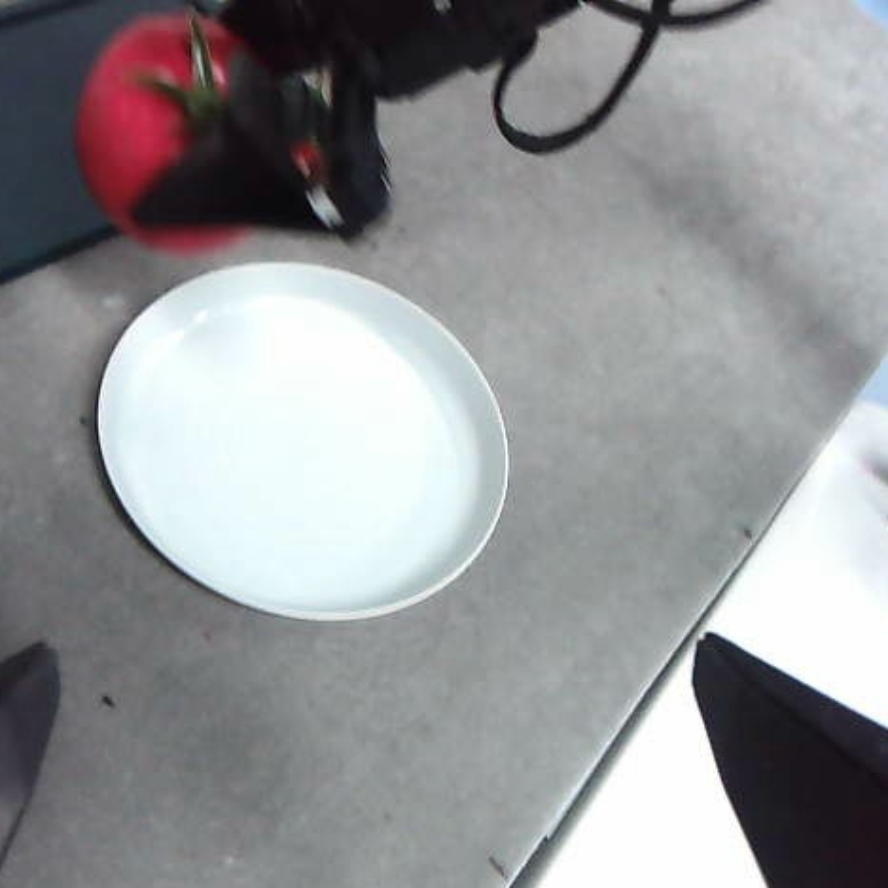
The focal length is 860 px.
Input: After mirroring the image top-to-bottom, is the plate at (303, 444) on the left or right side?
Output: Left
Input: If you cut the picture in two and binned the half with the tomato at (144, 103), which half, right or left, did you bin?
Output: Left
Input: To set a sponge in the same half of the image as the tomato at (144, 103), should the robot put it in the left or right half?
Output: Left
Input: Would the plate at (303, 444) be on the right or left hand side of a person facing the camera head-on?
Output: Right
